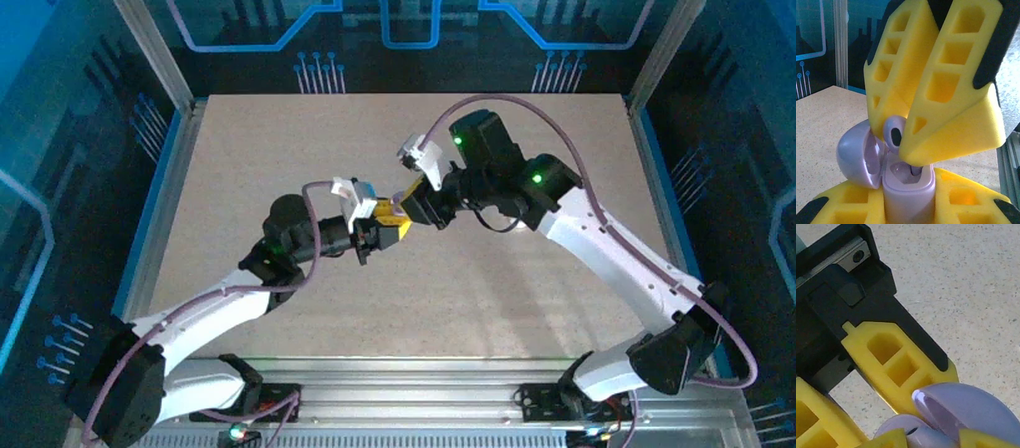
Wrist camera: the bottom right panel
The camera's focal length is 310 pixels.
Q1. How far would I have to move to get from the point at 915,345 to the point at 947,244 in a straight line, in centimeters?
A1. 39.9 centimeters

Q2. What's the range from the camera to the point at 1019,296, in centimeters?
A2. 41.3 centimeters

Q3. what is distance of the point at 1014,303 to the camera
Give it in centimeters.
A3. 41.1 centimeters

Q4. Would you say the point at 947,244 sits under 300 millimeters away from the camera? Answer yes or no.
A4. no

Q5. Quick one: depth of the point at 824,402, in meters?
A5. 0.106 meters

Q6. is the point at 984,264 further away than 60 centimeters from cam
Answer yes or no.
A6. no

